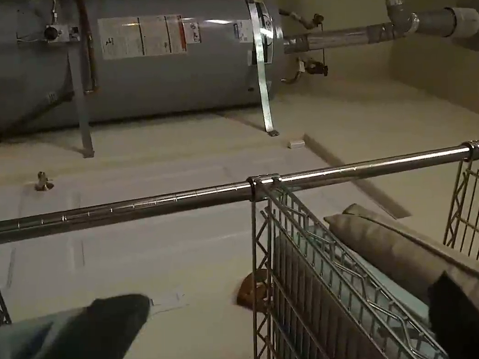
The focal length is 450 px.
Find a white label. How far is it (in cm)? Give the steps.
Position in the image: (132, 36)
Opposite edges: (100, 40), (186, 32)
Span in the image = sqrt((186 - 100)^2 + (40 - 32)^2) = 86 px
Physical span ≈ 38.1 cm
Depth = focal length * physical span / span in the image = 450 * 38.1 / 86 = 199.4 cm
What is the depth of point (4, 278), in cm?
116.7
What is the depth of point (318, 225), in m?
0.48
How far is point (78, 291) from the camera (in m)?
1.13
